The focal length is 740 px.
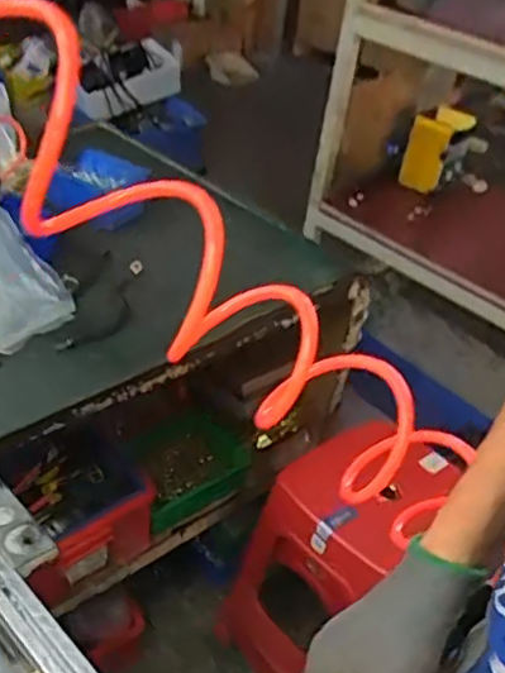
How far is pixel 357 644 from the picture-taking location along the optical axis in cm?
45.7

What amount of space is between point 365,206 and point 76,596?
61.80 inches

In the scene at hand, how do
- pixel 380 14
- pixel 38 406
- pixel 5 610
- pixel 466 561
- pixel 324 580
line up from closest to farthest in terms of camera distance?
pixel 466 561
pixel 5 610
pixel 38 406
pixel 324 580
pixel 380 14

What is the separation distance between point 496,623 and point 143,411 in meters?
1.044

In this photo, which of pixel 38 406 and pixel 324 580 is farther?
pixel 324 580

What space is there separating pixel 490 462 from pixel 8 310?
0.713m

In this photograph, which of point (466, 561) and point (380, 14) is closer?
point (466, 561)

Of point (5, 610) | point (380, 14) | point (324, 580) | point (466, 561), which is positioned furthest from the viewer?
point (380, 14)

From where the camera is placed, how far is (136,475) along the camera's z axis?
1.371m

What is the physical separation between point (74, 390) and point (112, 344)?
0.094 m

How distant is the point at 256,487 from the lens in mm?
1424

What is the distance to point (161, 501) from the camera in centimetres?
128.6

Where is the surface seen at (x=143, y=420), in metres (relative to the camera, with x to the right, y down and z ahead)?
(-0.205, 0.159, 1.376)

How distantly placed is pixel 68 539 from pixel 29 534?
31.5 cm

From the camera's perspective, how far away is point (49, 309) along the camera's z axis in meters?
1.003

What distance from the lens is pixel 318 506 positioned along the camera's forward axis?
3.836 ft

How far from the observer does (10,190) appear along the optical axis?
1310mm

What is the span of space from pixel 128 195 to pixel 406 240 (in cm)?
192.2

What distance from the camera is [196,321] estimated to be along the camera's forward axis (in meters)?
0.437

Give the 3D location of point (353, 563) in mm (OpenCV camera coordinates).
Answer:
(160, 359, 1153)

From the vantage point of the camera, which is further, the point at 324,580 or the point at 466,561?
the point at 324,580

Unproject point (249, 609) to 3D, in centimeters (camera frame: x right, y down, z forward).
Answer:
(-0.3, 52.4, 137.2)

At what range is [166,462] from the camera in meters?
1.427
